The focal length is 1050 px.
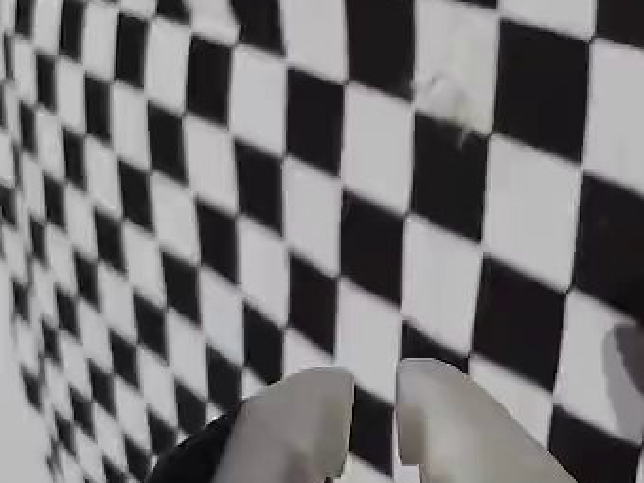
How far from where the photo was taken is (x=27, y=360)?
1.337 feet

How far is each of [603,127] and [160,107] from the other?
13.7 centimetres

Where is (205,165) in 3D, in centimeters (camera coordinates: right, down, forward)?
(-2.7, -1.8, 24.4)

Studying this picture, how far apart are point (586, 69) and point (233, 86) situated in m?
0.099

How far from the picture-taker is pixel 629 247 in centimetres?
14.9

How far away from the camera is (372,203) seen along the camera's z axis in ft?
0.643

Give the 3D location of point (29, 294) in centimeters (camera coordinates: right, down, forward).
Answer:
(-11.0, 2.0, 38.0)

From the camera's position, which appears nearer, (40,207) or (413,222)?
(413,222)

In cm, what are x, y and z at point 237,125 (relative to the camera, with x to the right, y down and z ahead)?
(-1.9, -2.5, 22.9)

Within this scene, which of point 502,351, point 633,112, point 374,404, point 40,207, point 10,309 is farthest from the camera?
point 10,309

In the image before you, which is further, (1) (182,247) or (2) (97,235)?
(2) (97,235)

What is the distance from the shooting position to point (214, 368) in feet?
0.880

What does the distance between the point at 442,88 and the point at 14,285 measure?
269mm

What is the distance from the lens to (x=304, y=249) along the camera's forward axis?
0.219 m

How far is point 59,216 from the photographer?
331 mm

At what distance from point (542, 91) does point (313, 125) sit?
2.43 inches

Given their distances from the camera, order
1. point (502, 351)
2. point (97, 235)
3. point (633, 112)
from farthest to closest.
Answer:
1. point (97, 235)
2. point (502, 351)
3. point (633, 112)

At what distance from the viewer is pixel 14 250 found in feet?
1.260

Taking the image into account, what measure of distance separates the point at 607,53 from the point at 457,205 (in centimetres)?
4.4

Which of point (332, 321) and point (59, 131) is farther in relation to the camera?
point (59, 131)

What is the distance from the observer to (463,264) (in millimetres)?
180

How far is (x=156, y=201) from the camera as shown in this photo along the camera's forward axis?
27.0 centimetres
